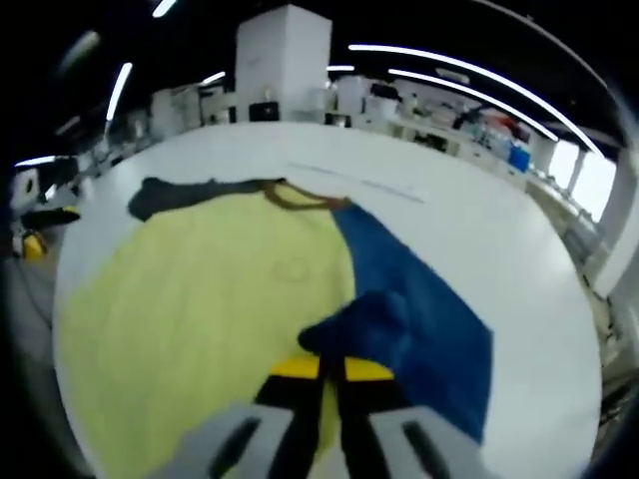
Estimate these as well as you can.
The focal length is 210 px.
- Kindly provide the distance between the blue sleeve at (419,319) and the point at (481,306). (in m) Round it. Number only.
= 0.08
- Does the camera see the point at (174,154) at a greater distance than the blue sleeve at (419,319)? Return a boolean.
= true
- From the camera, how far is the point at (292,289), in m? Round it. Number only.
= 0.17
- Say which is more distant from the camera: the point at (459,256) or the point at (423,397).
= point at (459,256)
